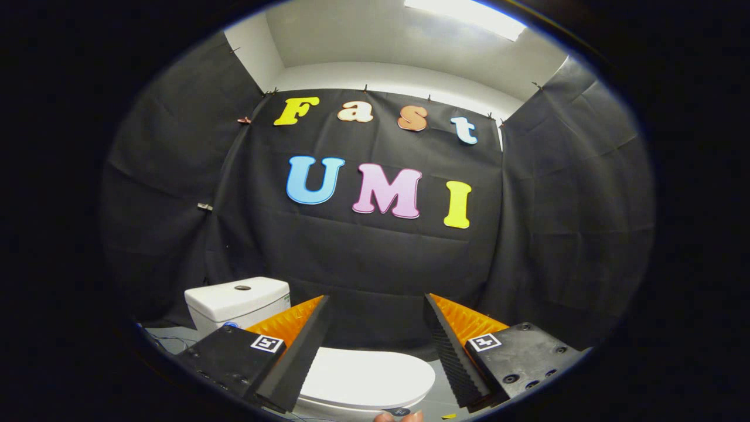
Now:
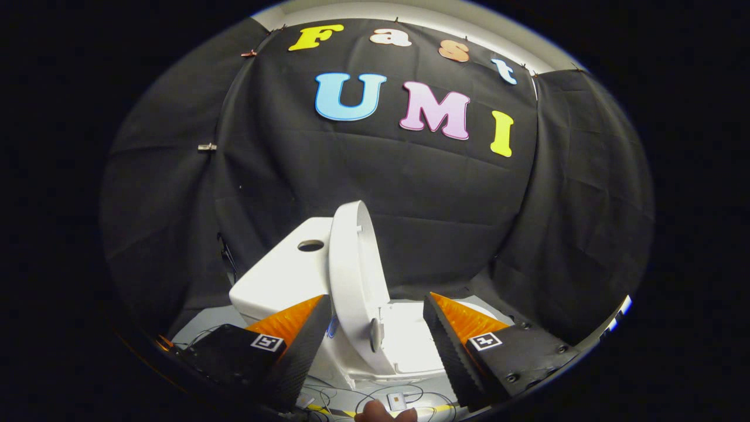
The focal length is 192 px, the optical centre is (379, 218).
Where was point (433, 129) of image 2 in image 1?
[383, 211]
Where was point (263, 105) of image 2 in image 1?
[250, 181]
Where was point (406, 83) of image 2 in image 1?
[361, 166]
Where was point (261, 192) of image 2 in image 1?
[242, 254]
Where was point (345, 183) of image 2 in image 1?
[306, 259]
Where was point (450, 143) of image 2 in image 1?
[400, 223]
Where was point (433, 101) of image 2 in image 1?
[384, 182]
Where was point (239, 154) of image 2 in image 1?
[228, 219]
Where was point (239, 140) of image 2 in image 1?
[229, 206]
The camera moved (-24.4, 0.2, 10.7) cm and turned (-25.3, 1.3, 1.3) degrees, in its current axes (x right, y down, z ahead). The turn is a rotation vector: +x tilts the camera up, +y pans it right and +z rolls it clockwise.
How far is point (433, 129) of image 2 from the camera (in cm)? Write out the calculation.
In image 1: (383, 211)
Lens distortion: too large to triangulate
Depth by eye: about 73.4 cm
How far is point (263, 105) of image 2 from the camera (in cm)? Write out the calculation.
In image 1: (250, 181)
Lens distortion: too large to triangulate
Depth by eye: about 59.2 cm
